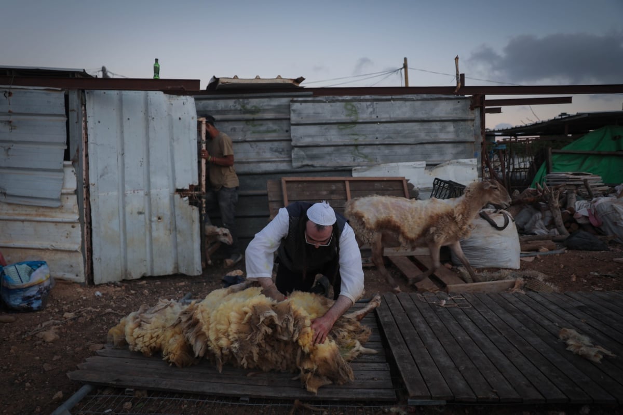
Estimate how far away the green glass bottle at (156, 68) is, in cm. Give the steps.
Opposite edges: (156, 58), (156, 79)
Real size ≈ 38.1 cm
Apparent size = 79 - 58 = 21 px
Focal length ≈ 390 px
Distance from the camera = focal length * real size / apparent size = 390 * 38.1 / 21 = 707.6 cm
